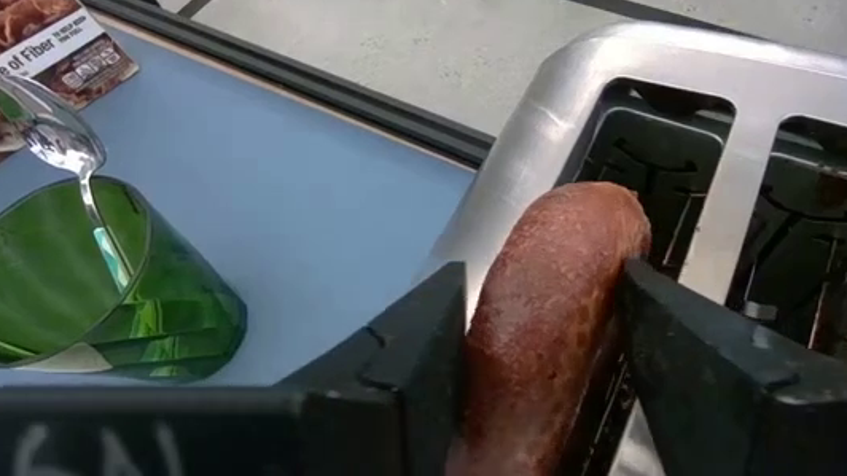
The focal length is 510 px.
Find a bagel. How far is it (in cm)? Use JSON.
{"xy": [550, 301], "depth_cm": 9.0}
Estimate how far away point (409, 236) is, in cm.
33.7
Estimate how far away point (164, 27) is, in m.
0.444
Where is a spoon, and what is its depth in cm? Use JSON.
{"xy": [50, 134], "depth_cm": 22.0}
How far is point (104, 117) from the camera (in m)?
0.411
